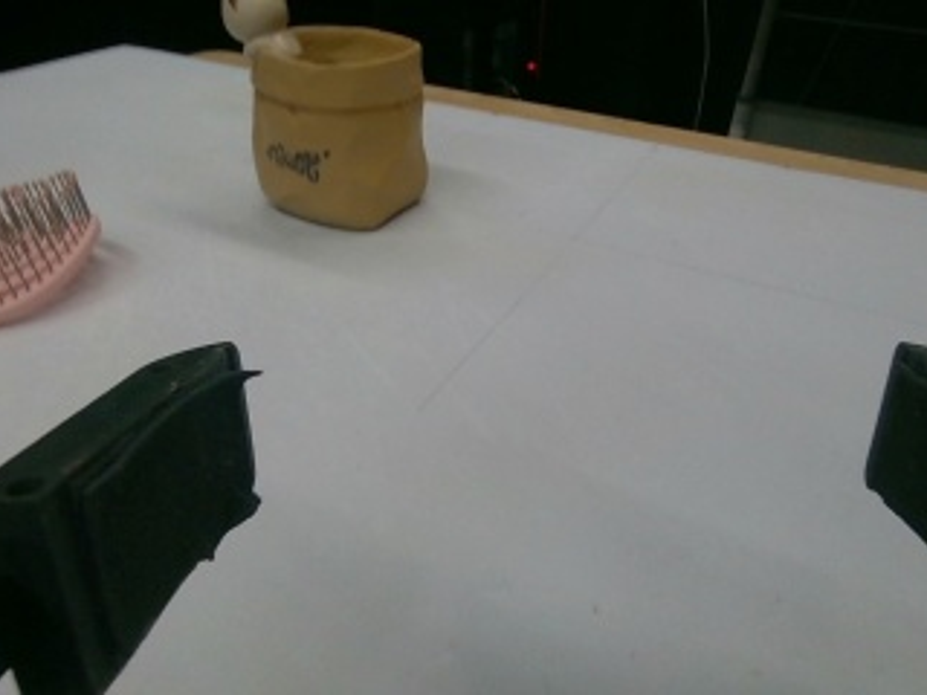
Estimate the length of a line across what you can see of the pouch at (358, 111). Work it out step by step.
Actual span: about 7.7 cm
Opposite edges: (252, 117), (420, 109)
Apparent span = sqrt((420 - 252)^2 + (117 - 109)^2) = 168 px
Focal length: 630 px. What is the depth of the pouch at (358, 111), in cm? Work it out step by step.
Distance from the camera = focal length * actual span / apparent span = 630 * 7.7 / 168 = 28.9 cm
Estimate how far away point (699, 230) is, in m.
0.315
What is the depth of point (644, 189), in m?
0.351
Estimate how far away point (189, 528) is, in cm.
7.2
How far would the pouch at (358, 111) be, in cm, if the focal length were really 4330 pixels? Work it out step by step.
Distance from the camera = focal length * actual span / apparent span = 4330 * 7.7 / 168 = 198.5 cm
